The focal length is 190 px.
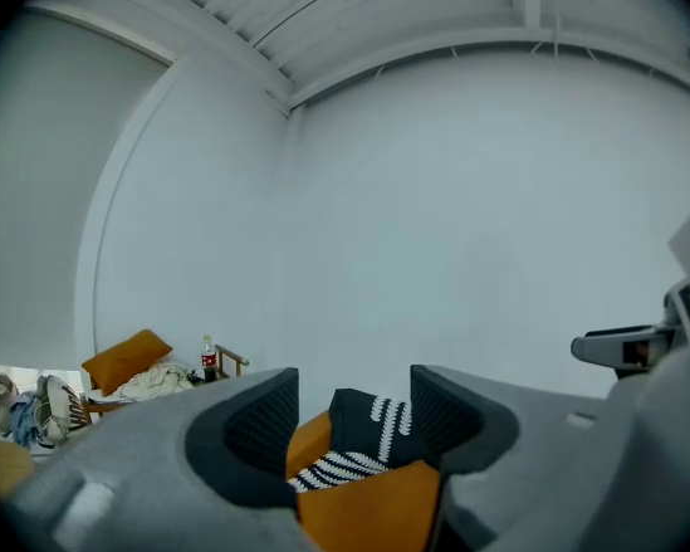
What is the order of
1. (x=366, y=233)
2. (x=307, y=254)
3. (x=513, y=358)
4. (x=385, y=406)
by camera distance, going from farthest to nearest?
(x=307, y=254) → (x=366, y=233) → (x=385, y=406) → (x=513, y=358)

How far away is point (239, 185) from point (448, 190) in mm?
1223

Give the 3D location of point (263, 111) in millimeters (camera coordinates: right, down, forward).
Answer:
(-676, -1313, 1194)

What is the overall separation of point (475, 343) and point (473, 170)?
0.729 meters

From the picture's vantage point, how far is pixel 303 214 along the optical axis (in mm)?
1158

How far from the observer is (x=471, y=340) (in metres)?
0.605

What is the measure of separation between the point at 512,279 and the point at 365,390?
781 mm

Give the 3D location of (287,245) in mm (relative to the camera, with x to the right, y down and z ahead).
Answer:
(-371, -193, 1196)

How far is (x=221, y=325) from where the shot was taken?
1010mm

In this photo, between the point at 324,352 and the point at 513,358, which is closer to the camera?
the point at 513,358

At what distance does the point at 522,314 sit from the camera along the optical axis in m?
0.515

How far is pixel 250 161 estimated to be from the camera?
3.806 feet

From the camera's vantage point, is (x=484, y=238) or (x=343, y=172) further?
(x=343, y=172)

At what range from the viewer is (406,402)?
2.248 ft

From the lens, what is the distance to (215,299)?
3.250ft

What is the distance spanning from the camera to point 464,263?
0.658 meters

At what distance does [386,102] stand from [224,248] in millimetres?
1360
